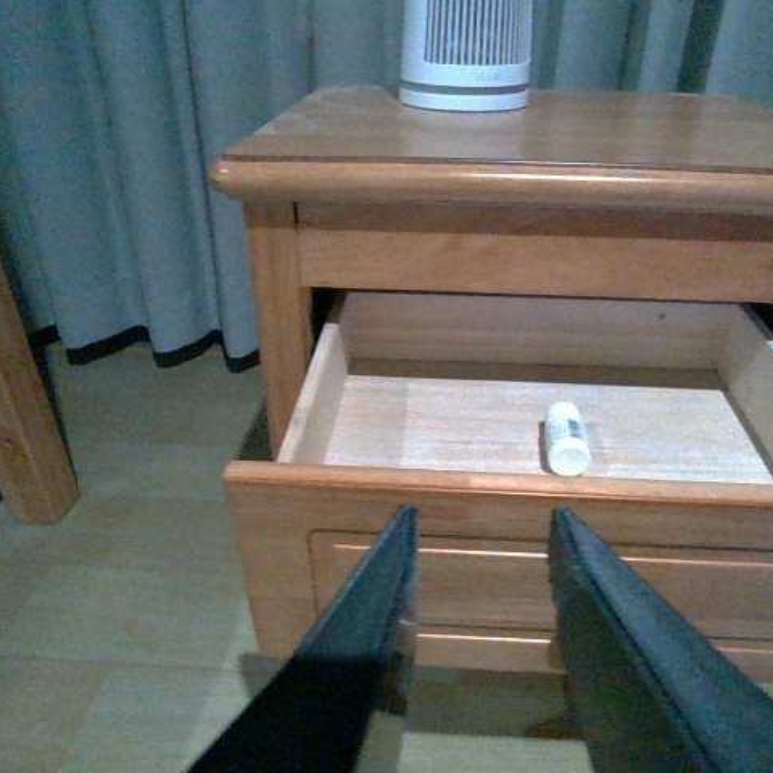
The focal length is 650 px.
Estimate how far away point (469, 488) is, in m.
0.29
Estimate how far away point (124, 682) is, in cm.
62.5
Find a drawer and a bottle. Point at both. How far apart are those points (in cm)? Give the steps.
Drawer: pixel (764, 458), depth ≈ 46.7 cm
Bottle: pixel (567, 443), depth ≈ 44.4 cm
Gap across the image ≈ 15.0 cm
Depth gap = 46.7 − 44.4 = 2.3 cm
Straight-line distance = √(gap across the image² + depth gap²) = √(15.0² + 2.3²) = 15.2 cm
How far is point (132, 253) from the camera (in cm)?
108.3
